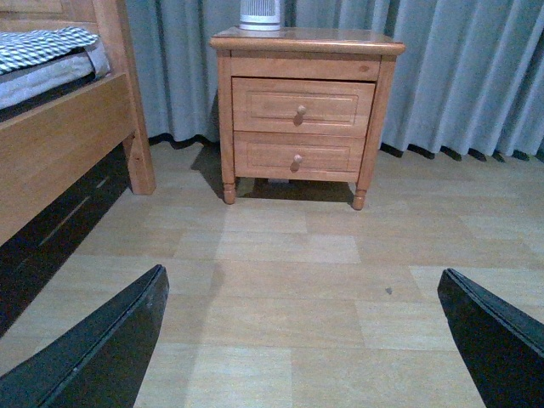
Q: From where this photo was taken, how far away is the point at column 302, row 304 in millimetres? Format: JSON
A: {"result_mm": 749}
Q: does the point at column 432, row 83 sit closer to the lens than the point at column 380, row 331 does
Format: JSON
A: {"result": false}
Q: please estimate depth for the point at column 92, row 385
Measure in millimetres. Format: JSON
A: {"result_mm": 67}
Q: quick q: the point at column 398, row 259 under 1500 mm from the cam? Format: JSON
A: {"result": true}
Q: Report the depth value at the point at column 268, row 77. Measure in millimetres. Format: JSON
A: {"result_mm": 860}
